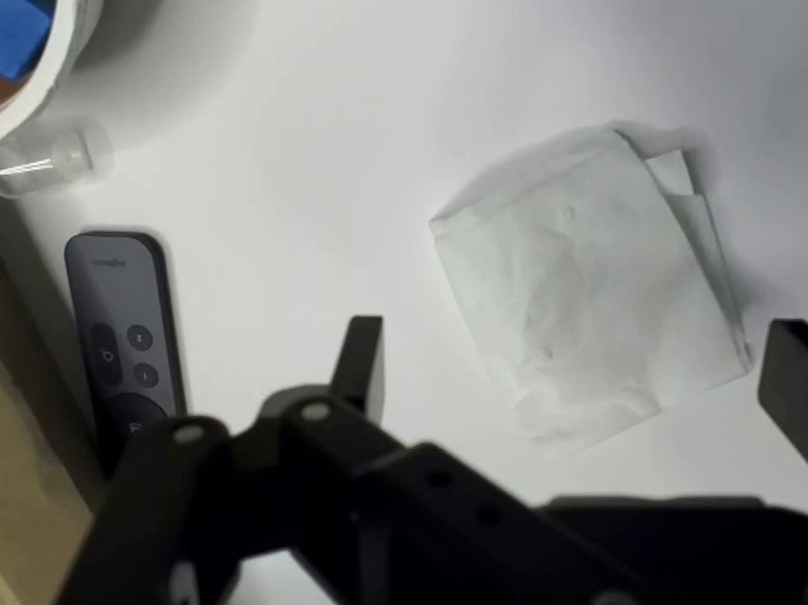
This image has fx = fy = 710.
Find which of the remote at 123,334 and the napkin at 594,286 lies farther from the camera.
The remote, I'd say.
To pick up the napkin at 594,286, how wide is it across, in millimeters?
About 105 mm.
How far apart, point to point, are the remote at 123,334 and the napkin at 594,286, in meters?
Estimated: 0.222 m.
